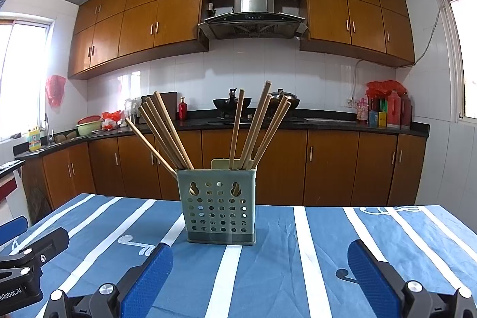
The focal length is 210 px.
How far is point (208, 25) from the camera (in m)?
1.316
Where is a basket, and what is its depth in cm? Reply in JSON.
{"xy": [218, 217], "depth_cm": 35.8}
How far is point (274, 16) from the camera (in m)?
1.269
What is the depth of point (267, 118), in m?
1.595
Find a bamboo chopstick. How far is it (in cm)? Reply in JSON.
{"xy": [190, 166], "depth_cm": 32.7}
